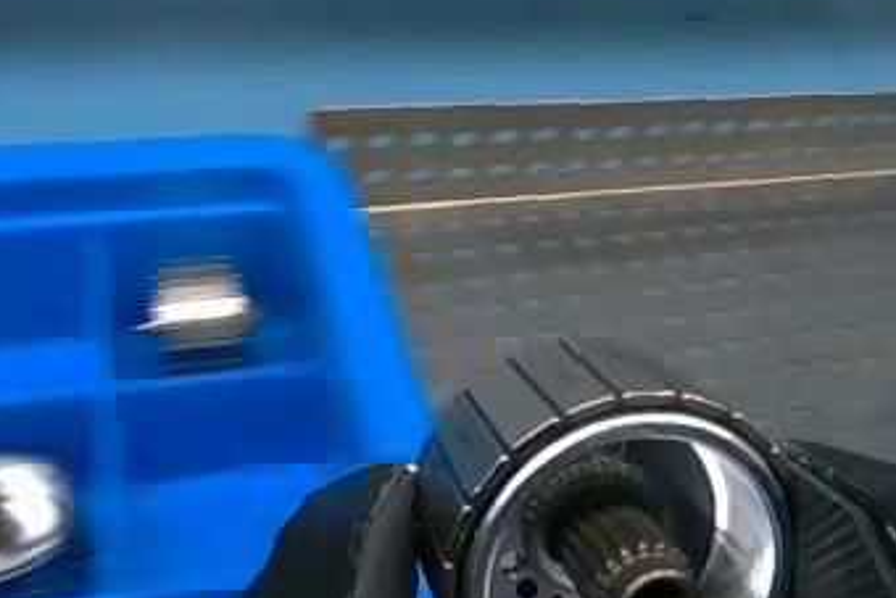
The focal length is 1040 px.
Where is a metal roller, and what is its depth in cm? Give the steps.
Position in the image: (604, 509)
Endpoints: (426, 559), (787, 521)
Size in the image = sqrt((787 - 426)**2 + (559 - 521)**2) = 363 px
Real size ~ 3.5 cm
Distance = focal length * real size / size in the image = 1040 * 3.5 / 363 = 10.0 cm
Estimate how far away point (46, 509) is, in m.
0.235
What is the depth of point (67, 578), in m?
0.237
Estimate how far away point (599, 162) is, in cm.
39.7
